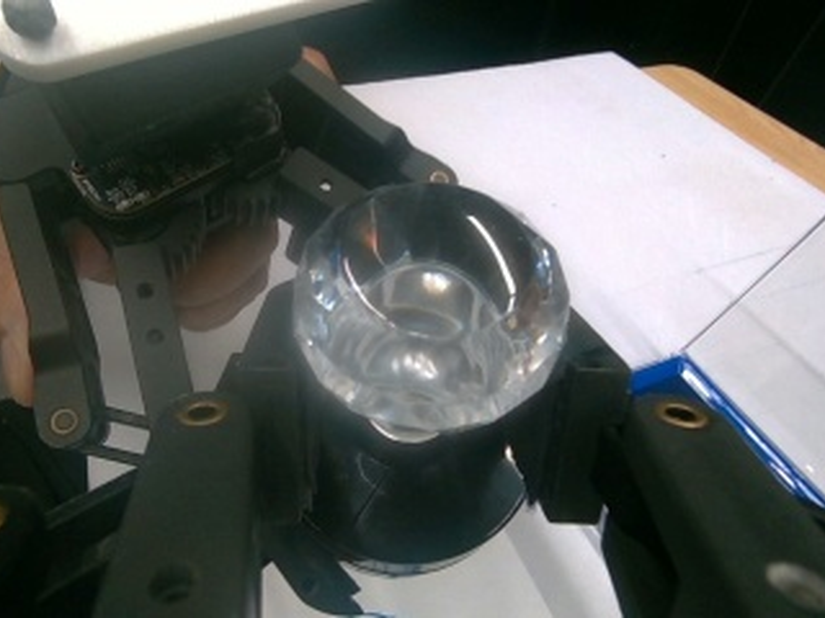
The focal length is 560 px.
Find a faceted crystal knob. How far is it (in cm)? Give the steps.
Location: (434, 292)
Edges: (313, 366), (550, 247)
Span in the image = sqrt((550 - 313)^2 + (366 - 247)^2) = 265 px
Actual span ≈ 4.3 cm
Depth = focal length * actual span / span in the image = 560 * 4.3 / 265 = 9.1 cm
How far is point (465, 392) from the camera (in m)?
0.082
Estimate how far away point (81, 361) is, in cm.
11.8
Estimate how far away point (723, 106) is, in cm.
50.9
